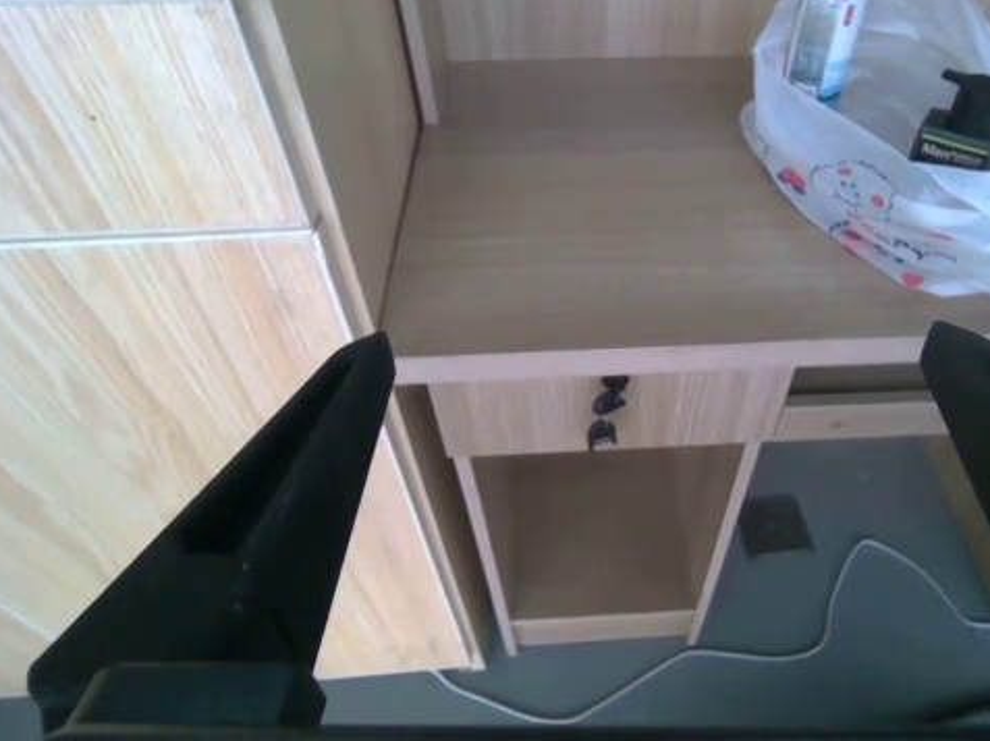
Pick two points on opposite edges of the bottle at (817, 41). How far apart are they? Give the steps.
Actual size ≈ 4.9 cm
Edges: (793, 36), (852, 50)
Size in the image = √((852 - 793)² + (50 - 36)²) = 61 px
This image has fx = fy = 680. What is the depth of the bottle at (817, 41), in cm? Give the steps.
Depth = focal length · actual size / size in the image = 680 · 4.9 / 61 = 54.6 cm
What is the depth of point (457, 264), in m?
0.541
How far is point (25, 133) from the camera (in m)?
0.342
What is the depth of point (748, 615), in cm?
105.2
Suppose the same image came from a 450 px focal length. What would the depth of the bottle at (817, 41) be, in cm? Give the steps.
Depth = focal length · actual size / size in the image = 450 · 4.9 / 61 = 36.1 cm
